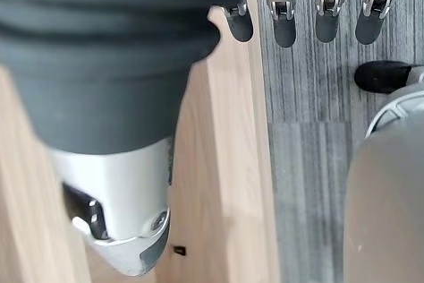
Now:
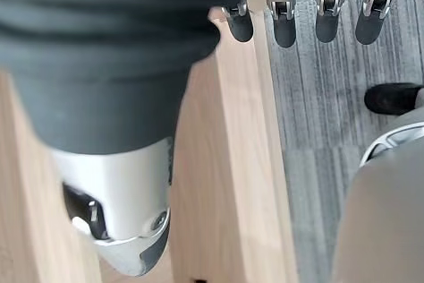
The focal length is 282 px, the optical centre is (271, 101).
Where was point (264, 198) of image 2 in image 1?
[248, 169]
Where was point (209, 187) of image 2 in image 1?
[192, 157]
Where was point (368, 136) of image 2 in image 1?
[355, 113]
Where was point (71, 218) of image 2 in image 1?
on the gripper
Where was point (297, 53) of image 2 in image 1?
hidden
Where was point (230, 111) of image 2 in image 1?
[216, 80]
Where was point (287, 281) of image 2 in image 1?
[266, 248]
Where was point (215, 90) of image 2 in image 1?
hidden
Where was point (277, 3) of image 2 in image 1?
on the gripper
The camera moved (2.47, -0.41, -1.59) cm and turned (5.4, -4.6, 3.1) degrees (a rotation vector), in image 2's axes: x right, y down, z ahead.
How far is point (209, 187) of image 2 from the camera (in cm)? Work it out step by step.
Same point in image 1: (192, 157)
Lens distortion: small
With the camera's turn undone = (192, 157) rotated by (-5.4, 4.6, -3.1) degrees = (218, 188)
Shift in x = 218 - 209 = 9 px, too small to triangulate
Depth by eye ≈ 70.7 cm
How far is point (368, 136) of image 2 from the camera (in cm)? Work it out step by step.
Same point in image 1: (355, 113)
Lens distortion: small
With the camera's turn undone = (355, 113) rotated by (-5.4, 4.6, -3.1) degrees = (382, 135)
Shift in x = 382 - 368 = 14 px
Pixels from centre = 382 - 271 = 111 px
Depth = (focal length · move right - pixels from centre · move ahead) / shift = (282 · 2.47 - 111 · (-1.59)) / 14 = (696.54 - (-176.49)) / 14 = 873.03 / 14 = 62.4 cm
